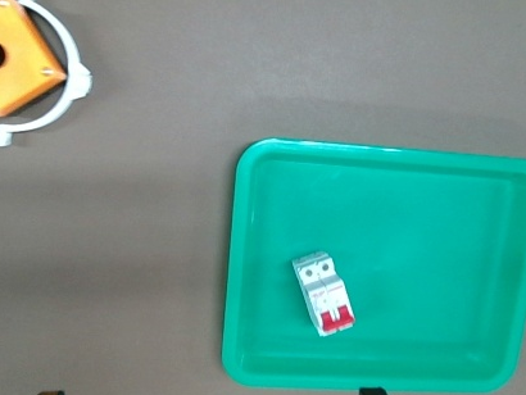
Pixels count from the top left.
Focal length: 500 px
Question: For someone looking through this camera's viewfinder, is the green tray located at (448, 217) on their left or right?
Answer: right

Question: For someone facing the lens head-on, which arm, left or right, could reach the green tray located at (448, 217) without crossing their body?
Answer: left

